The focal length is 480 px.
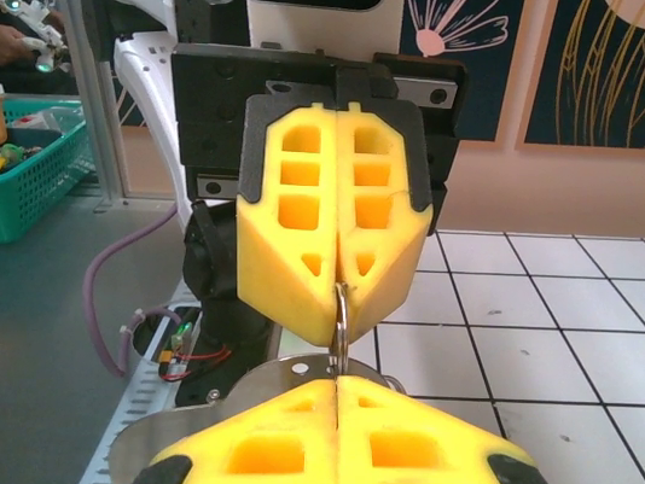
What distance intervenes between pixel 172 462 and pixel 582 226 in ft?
2.664

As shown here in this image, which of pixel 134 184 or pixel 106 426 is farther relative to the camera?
pixel 134 184

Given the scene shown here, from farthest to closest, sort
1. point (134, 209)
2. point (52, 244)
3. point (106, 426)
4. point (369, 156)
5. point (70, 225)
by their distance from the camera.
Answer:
point (134, 209) → point (70, 225) → point (52, 244) → point (106, 426) → point (369, 156)

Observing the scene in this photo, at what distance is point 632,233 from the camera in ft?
2.482

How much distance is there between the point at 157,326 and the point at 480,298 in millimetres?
361

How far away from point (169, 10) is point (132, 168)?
472 mm

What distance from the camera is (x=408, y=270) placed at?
0.412 feet

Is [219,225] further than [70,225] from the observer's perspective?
No

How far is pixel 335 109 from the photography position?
0.142 m

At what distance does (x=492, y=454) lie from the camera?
0.063 m

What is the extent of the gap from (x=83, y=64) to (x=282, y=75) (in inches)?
23.76

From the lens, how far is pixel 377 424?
7.2 centimetres

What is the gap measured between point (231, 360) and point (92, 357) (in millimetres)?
136

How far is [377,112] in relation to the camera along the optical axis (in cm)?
14.0

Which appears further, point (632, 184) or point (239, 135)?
point (632, 184)

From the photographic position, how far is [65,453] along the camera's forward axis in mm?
373

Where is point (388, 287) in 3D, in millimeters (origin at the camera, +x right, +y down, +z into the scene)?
(16, 11, 118)

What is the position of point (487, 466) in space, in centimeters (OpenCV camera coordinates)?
(2.1, 2.8, 6.1)

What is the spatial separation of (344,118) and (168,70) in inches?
14.52

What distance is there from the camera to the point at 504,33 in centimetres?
62.3

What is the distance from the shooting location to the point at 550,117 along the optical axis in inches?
26.65

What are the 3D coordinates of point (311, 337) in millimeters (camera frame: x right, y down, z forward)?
(-3, 23, 117)

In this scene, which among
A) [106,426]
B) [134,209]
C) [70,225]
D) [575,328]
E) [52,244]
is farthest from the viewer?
[134,209]
